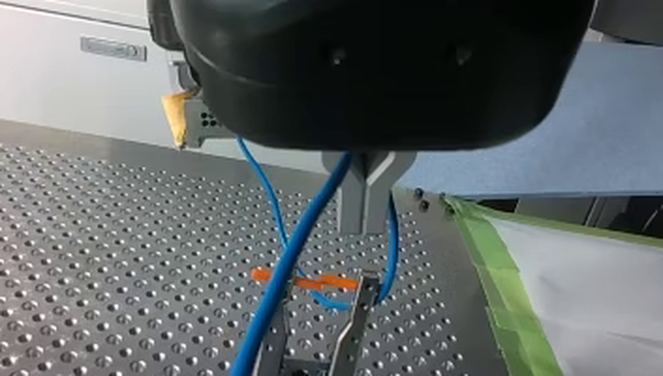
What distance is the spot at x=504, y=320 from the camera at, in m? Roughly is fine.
0.46
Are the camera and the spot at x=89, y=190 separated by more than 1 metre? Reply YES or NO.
NO.
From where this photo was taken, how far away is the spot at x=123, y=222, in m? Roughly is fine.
0.48
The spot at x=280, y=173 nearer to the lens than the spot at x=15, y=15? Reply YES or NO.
YES.
